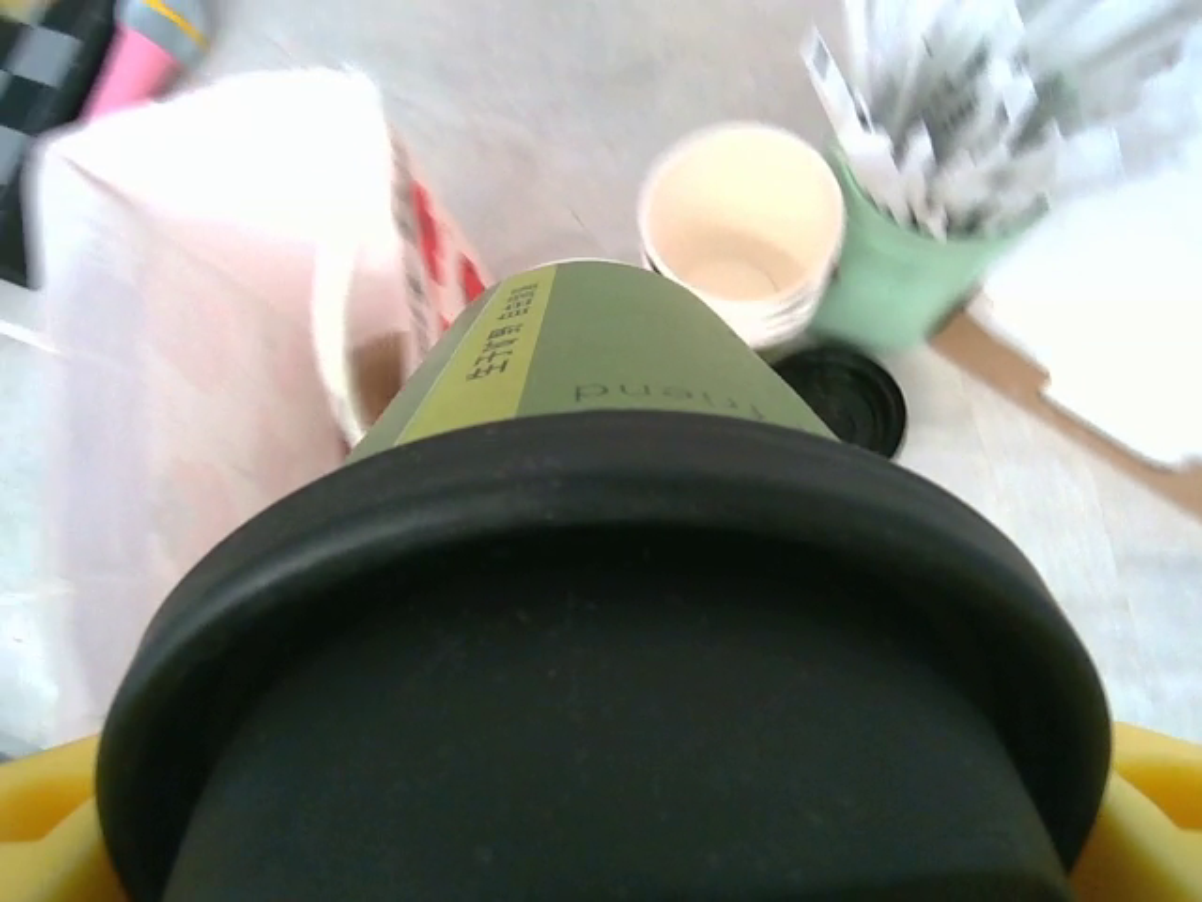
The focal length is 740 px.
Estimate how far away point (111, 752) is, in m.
0.059
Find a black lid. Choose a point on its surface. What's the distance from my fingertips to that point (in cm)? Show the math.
Where the fingertips would meet: pixel (604, 732), depth: about 9.3 cm
Black lid: pixel (849, 389), depth: about 43.6 cm
Ahead = object depth - fingertip depth = 43.6 - 9.3 = 34.3 cm
Right of the fingertips: about 15.1 cm
Down from the fingertips: about -7.3 cm
Total distance = sqrt(ahead^2 + right^2 + down^2) = sqrt(34.3^2 + 15.1^2 + (-7.3)^2) = 38.2 cm
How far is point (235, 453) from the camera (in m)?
0.331
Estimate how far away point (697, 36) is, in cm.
52.0
